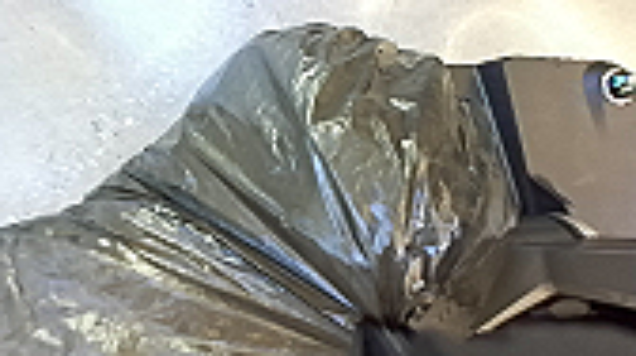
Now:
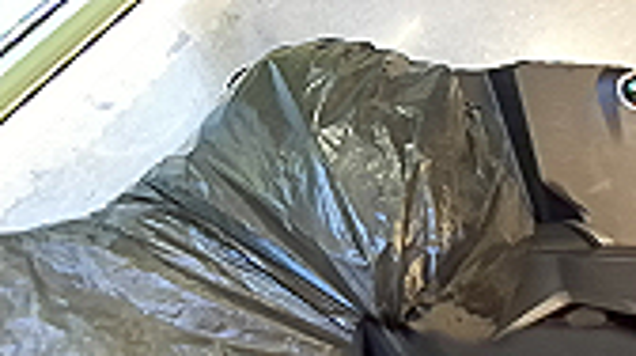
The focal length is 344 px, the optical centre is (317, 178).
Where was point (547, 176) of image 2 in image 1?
[533, 169]
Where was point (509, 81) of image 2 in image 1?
[498, 75]
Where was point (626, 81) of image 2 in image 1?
[610, 77]
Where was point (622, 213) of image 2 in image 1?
[606, 206]
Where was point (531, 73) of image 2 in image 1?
[520, 68]
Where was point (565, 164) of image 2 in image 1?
[552, 158]
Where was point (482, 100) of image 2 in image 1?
[471, 92]
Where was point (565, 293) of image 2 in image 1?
[550, 285]
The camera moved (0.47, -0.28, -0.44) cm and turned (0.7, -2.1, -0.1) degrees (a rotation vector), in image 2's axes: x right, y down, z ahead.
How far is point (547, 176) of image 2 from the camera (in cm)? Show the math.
Same point in image 1: (533, 169)
Lens distortion: small
Without the rotation = (533, 169) rotated by (-0.7, 2.1, 0.1) degrees = (551, 173)
Disparity in x = 551 - 547 = 4 px, too small to triangulate
Depth ≈ 47.9 cm
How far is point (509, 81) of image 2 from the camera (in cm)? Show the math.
Same point in image 1: (498, 75)
Lens distortion: small
Without the rotation = (498, 75) rotated by (-0.7, 2.1, 0.1) degrees = (514, 78)
Disparity in x = 514 - 509 = 5 px, too small to triangulate
Depth ≈ 50.9 cm
